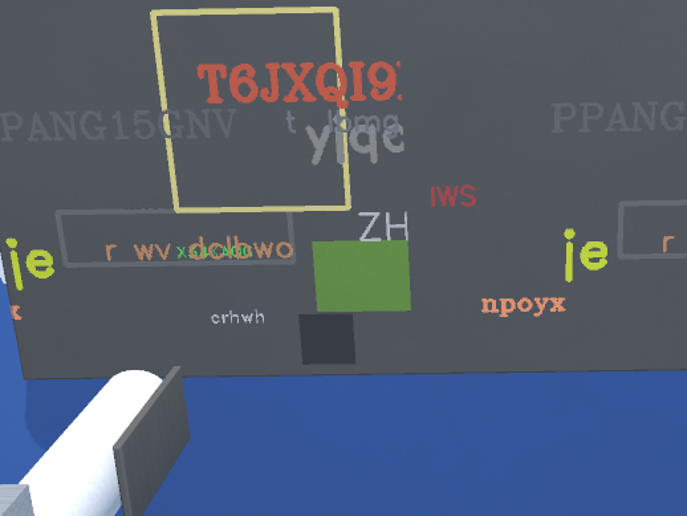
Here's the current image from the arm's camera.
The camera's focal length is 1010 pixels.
Question: Align with the spot at pixel (418,313): left or right?
Answer: left

Question: sideways move needed to align with the spot at pixel (411,32)? [inches]
Answer: left: 0.5 inches

Question: am I lined up on the box at (499,145) to within 0.4 inches
Reply YES or NO.
Answer: NO

Question: What side-to-side motion aligns the claw with the spot at pixel (406,422)? [inches]
Answer: left: 1.1 inches

Question: Need the vertical delta between the gripper's pointing axis and the spot at pixel (411,32) in tool coordinates. [inches]
Answer: up: 1.8 inches

Question: Estimate depth: the box at (499,145). [inches]
Answer: around 9.1 inches

